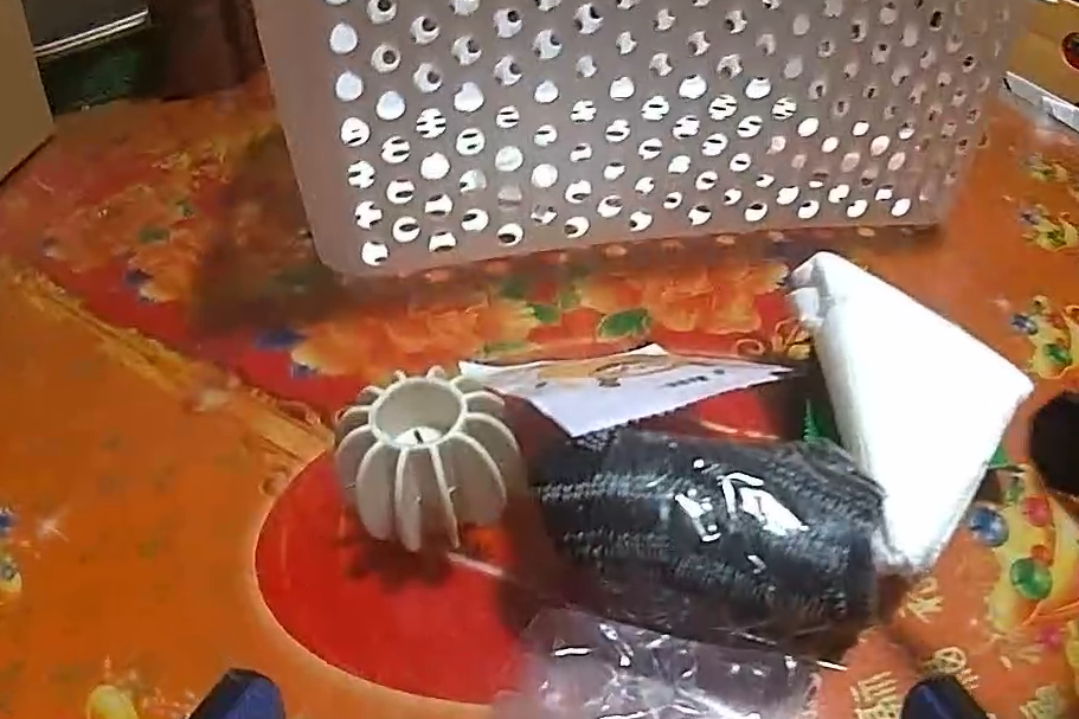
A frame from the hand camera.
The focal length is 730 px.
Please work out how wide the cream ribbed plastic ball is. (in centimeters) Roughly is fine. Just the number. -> 4
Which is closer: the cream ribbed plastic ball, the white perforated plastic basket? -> cream ribbed plastic ball
